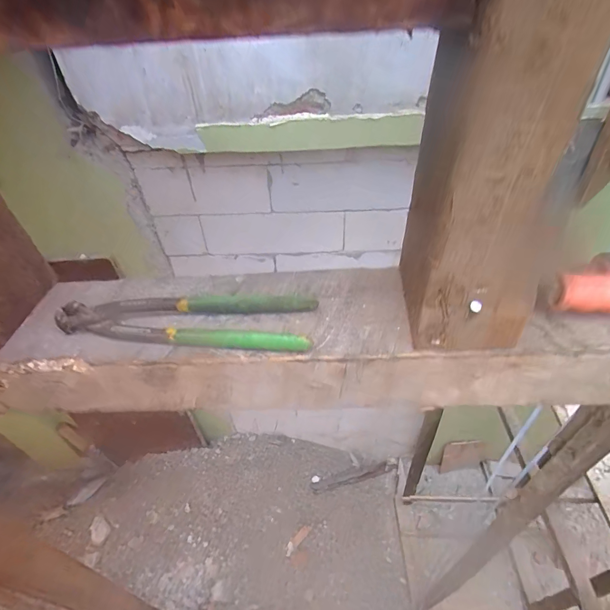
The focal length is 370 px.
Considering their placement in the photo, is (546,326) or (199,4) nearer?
(199,4)

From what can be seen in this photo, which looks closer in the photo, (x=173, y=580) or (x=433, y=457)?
(x=173, y=580)

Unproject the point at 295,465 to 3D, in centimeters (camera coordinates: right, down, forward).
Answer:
(-6.6, 108.6, 247.8)

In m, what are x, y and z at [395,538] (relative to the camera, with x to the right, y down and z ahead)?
(0.588, 1.523, 2.399)

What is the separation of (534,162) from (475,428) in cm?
245.5

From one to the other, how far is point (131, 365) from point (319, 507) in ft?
7.928

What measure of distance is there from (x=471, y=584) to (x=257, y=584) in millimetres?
1271

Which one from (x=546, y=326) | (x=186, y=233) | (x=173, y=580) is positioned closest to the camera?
(x=546, y=326)

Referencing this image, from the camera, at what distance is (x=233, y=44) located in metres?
1.026

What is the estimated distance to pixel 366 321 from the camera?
0.306 meters

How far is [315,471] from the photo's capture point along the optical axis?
8.163 ft

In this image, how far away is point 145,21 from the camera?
7.09 inches

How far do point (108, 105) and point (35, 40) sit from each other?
3.754 ft

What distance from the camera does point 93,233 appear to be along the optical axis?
1439 mm

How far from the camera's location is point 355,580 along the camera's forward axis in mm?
2153

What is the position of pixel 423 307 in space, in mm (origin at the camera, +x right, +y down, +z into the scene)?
(82, 2, 255)

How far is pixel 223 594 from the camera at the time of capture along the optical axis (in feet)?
6.777

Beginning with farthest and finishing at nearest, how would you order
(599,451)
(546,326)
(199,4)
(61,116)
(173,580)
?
(173,580) > (61,116) > (599,451) > (546,326) > (199,4)

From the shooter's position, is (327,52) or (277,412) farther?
(277,412)

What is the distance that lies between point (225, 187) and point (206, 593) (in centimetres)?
220.1

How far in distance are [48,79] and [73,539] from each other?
243.3 centimetres

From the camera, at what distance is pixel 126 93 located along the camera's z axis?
1107 millimetres

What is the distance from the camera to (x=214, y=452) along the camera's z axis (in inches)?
96.48
